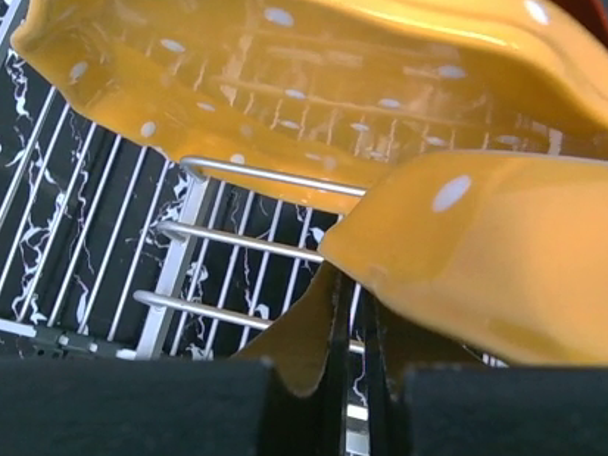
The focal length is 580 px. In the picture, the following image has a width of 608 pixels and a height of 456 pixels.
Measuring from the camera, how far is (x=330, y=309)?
0.102 m

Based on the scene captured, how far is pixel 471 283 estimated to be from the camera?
0.087 meters

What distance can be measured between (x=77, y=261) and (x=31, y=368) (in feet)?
1.602

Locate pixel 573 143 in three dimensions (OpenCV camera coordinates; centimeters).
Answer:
(6.7, -2.1, 13.5)

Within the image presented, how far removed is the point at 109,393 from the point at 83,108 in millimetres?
191

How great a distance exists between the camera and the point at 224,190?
48.8 cm

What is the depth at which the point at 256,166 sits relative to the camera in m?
0.251

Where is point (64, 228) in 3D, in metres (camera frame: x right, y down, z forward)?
(-0.199, 0.000, 0.505)

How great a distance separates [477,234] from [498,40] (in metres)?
0.037

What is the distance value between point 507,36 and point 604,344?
5.8cm

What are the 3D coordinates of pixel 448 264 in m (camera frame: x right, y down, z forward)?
(0.024, 0.006, 0.093)

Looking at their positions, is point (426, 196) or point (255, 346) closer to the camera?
point (255, 346)

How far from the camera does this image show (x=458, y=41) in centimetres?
10.0

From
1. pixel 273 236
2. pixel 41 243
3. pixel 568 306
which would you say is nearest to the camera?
pixel 568 306

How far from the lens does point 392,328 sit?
9.4 cm

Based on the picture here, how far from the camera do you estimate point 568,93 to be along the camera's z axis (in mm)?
107

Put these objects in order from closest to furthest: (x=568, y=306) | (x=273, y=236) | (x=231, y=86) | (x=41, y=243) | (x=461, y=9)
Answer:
(x=568, y=306) < (x=461, y=9) < (x=231, y=86) < (x=273, y=236) < (x=41, y=243)

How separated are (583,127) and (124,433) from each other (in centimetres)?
11.7

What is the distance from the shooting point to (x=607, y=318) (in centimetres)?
7.1

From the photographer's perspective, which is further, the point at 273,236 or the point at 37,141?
the point at 37,141

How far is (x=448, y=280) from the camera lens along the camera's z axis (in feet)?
0.298

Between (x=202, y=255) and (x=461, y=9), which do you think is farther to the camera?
(x=202, y=255)
